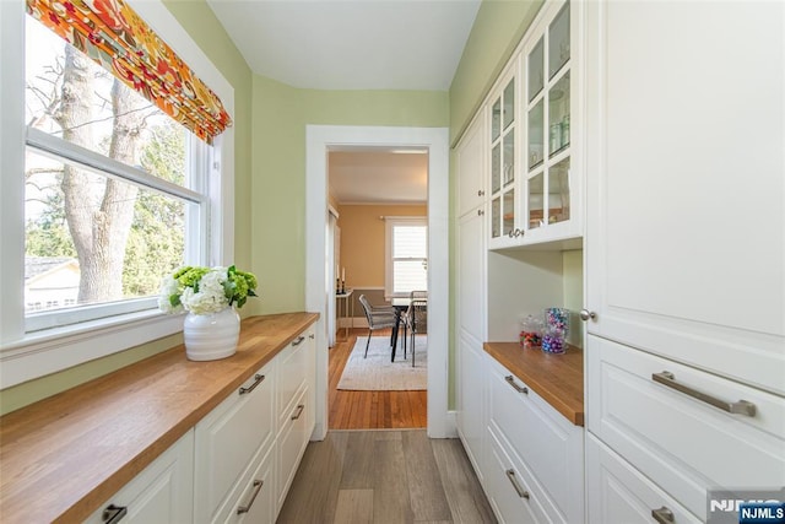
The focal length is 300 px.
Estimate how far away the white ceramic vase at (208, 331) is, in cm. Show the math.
Endpoints: (183, 333), (240, 333)
True size ≈ 22.4 cm
Apparent size = 240 − 183 = 57 px
Distance = focal length × true size ÷ apparent size = 300 × 22.4 ÷ 57 = 117.9 cm
